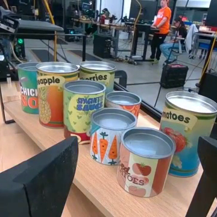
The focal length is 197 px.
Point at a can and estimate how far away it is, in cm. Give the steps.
Location: (137, 145)
Edges: (141, 196), (150, 127)
Span in pixels = √((150 − 141)² + (196 − 127)²) = 70 px
Real span ≈ 8.2 cm
Distance = focal length × real span / span in pixels = 197 × 8.2 / 70 = 23.1 cm
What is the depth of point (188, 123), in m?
0.276
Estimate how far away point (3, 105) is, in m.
0.388
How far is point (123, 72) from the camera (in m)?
0.775
